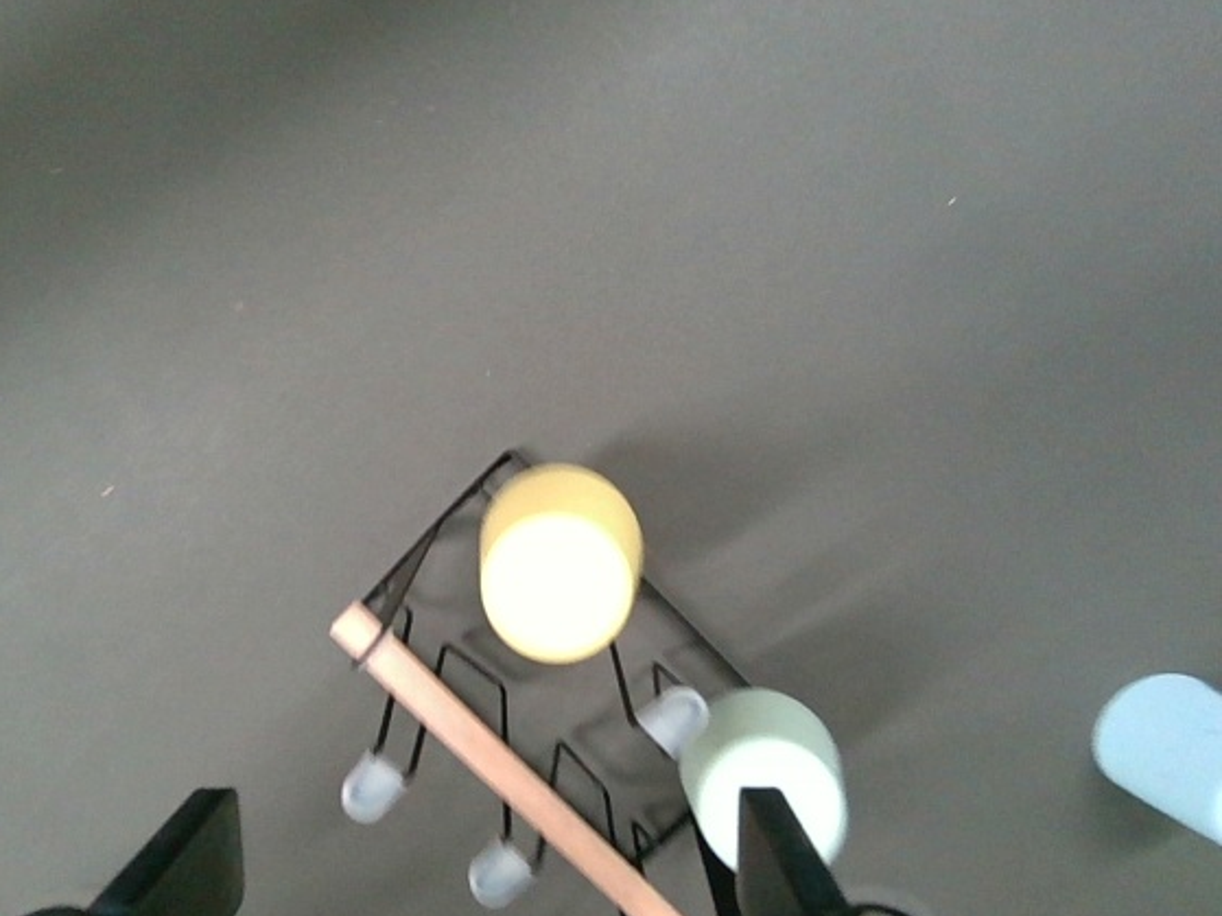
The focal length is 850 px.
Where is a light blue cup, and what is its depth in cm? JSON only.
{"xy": [1159, 750], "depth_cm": 44.8}
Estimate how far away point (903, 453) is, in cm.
46.3
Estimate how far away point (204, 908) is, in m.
0.135
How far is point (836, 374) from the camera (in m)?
0.455
